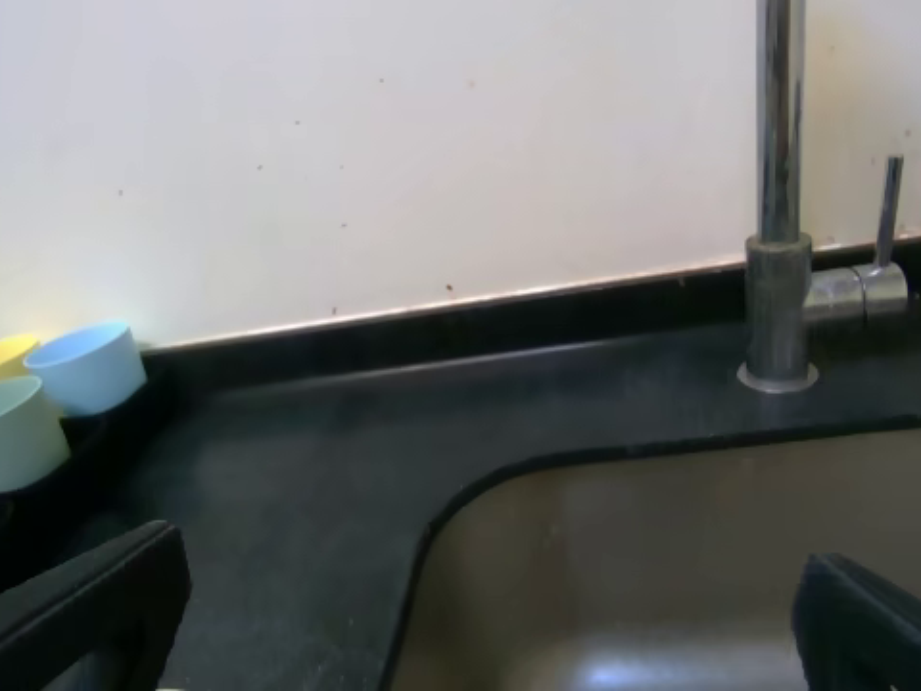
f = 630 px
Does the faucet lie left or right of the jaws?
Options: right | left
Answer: right
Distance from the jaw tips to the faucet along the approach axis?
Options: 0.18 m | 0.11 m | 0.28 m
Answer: 0.28 m
